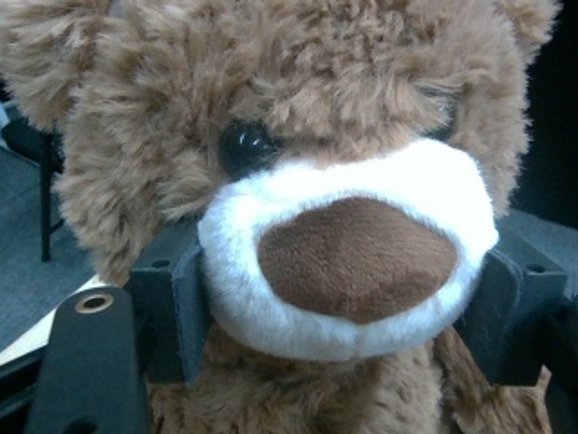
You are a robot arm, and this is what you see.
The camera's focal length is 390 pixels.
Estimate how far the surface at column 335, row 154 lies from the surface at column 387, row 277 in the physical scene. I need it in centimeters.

approx 2.7 cm

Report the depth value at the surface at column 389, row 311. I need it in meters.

0.079 m from the camera.

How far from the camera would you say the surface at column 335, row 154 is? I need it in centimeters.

I'd say 8.1 cm.

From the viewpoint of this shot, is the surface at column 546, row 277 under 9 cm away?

yes

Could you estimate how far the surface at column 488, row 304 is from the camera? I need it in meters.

Close to 0.081 m.

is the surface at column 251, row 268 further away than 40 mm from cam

yes

